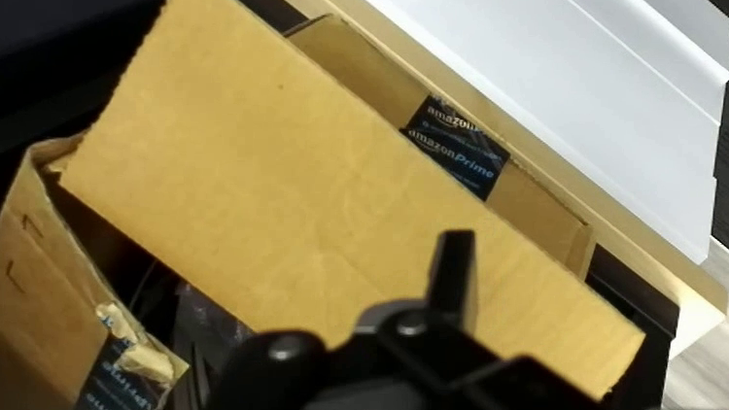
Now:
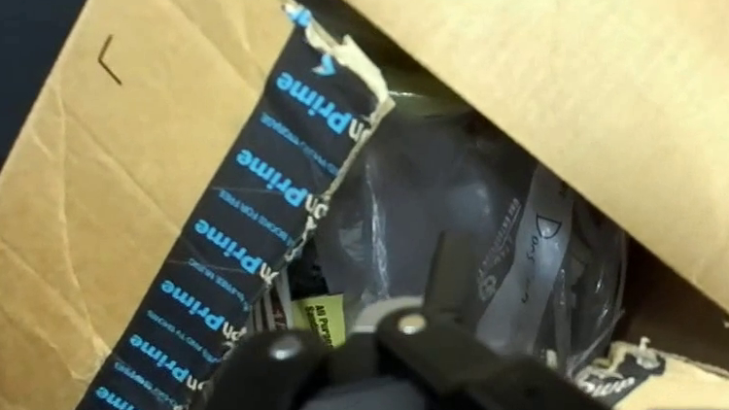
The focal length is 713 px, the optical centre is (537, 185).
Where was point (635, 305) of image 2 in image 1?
hidden
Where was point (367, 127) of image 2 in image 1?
moved
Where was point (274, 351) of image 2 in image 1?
on the gripper
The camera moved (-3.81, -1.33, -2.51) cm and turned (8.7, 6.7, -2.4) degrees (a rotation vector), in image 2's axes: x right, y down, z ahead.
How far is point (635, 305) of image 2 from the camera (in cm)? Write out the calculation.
In image 1: hidden, so can't triangulate
Estimated depth ≈ 39.6 cm
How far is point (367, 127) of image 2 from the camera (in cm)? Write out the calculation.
In image 1: it moved, so can't triangulate
Estimated depth ≈ 20.6 cm
